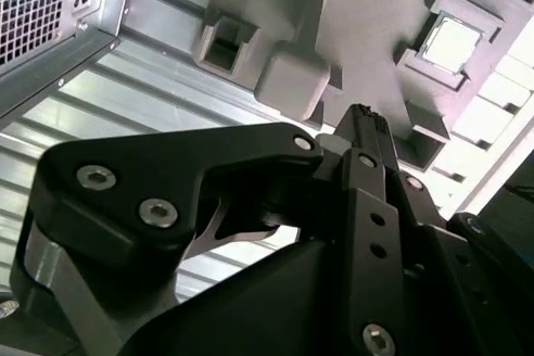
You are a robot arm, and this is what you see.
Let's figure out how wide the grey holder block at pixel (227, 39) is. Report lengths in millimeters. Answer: about 33 mm
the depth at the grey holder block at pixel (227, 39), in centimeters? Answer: about 32 cm
